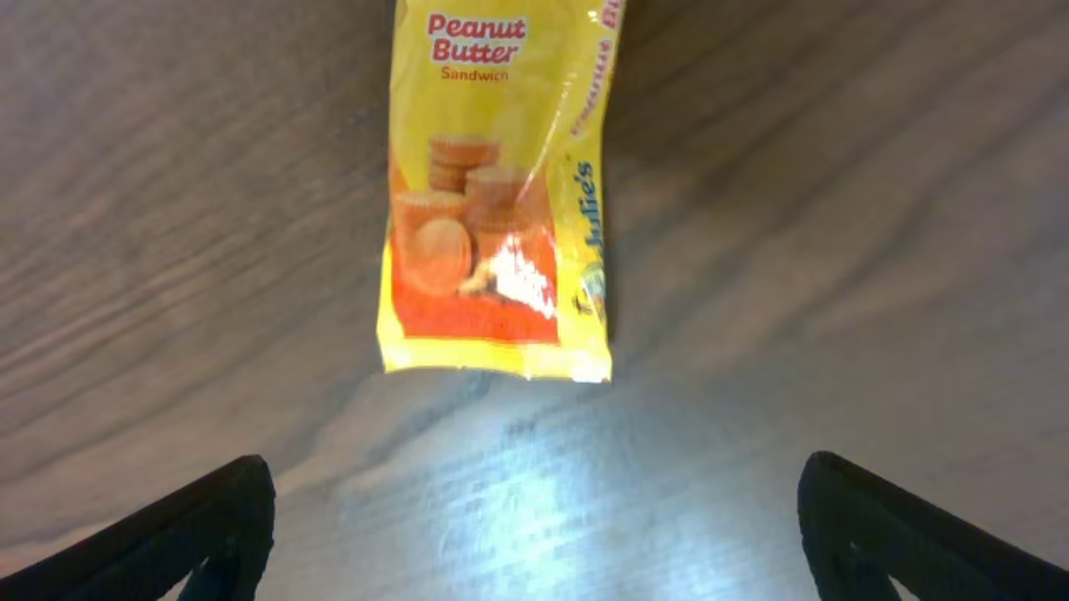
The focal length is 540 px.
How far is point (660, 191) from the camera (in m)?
0.144
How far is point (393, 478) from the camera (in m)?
0.176
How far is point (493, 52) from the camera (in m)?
0.124
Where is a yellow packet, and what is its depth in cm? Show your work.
Location: (491, 303)
Edges: (390, 183), (600, 190)
Size in the image = sqrt((600 - 390)^2 + (190 - 183)^2) = 210 px
Physical size: about 5.2 cm
Distance from the camera = focal length * physical size / size in the image = 540 * 5.2 / 210 = 13.4 cm
